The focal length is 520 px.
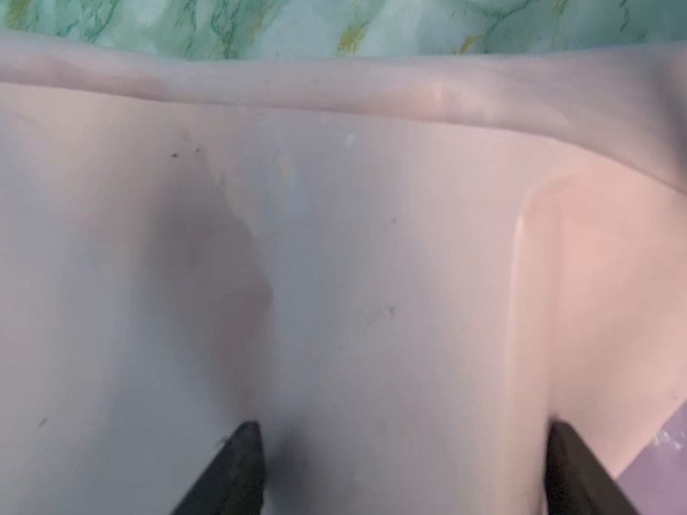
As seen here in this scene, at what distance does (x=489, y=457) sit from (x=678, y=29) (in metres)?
0.12

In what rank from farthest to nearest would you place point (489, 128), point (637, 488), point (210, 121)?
1. point (637, 488)
2. point (210, 121)
3. point (489, 128)

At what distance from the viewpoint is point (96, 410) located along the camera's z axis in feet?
0.38

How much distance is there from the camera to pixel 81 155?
0.11m

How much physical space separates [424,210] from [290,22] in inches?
5.12

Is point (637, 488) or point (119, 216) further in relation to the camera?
point (637, 488)

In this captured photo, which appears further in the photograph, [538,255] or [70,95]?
[70,95]

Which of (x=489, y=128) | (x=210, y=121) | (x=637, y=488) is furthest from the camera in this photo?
(x=637, y=488)

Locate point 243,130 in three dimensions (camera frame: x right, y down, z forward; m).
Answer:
(-0.017, -0.022, 0.093)

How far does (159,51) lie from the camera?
8.29 inches

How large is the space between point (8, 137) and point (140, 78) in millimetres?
29

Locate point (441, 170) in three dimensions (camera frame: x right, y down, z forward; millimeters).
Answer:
(15, -13, 77)

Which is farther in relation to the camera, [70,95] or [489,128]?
[70,95]

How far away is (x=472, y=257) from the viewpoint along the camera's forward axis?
7.6 cm

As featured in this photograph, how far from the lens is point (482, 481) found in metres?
0.08

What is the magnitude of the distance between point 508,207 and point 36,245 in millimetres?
96

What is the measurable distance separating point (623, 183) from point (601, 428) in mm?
47

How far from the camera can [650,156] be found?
78mm

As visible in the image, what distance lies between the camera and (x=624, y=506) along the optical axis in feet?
0.24

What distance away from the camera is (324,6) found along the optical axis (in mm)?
174

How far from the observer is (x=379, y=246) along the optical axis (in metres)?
0.08

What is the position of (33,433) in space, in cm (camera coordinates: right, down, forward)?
(-6.2, 3.1, 12.2)

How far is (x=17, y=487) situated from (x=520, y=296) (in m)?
0.11
